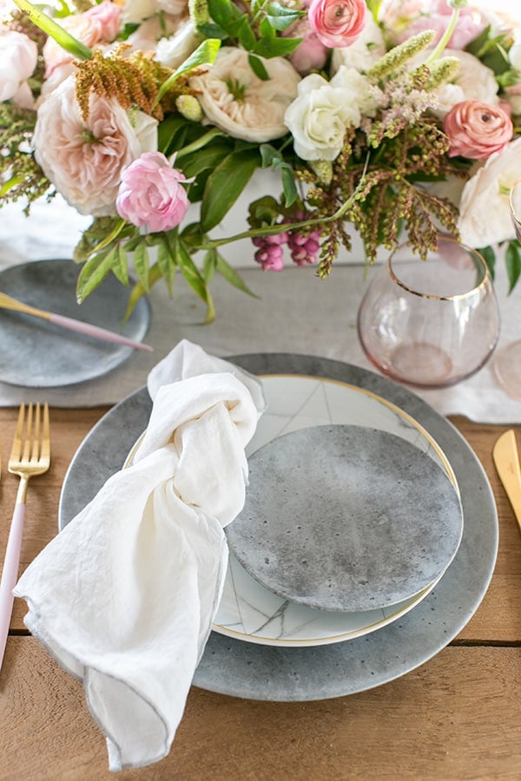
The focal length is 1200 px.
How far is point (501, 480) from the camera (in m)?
1.02
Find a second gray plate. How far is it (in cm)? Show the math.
Location: (346, 519)
Edges: (238, 515), (462, 522)
Span in pixels = √((462 − 238)² + (522 − 515)²) = 224 px
True span ≈ 17.1 cm
Distance from the camera = focal length × true span / span in pixels = 1200 × 17.1 / 224 = 91.6 cm
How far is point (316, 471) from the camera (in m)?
0.95
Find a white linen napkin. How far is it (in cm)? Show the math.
Location: (149, 555)
Edges: (111, 767), (212, 357)
Span in pixels = √((212 − 111)² + (767 − 357)²) = 422 px
True span ≈ 28.9 cm
Distance from the camera = focal length × true span / span in pixels = 1200 × 28.9 / 422 = 82.2 cm
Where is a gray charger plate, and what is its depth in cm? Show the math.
Location: (358, 652)
Edges: (80, 447), (465, 620)
Span in pixels = √((465 − 80)² + (620 − 447)²) = 422 px
True span ≈ 31.5 cm
Distance from the camera = focal length × true span / span in pixels = 1200 × 31.5 / 422 = 89.6 cm
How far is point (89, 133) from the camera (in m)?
1.00
